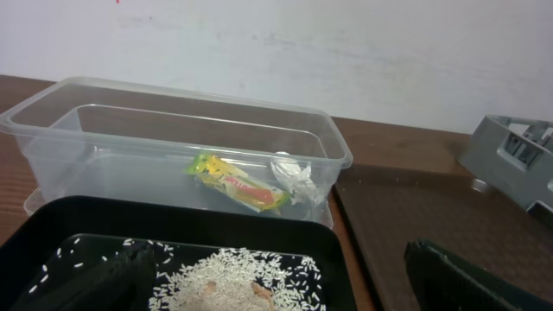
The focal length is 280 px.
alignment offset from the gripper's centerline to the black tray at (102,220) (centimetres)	left: 16.6, down: 9.9
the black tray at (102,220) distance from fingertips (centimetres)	23.7
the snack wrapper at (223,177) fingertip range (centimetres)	18.3
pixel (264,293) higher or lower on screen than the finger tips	lower
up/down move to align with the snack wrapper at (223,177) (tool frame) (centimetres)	down: 6.5
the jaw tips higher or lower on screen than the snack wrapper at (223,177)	lower
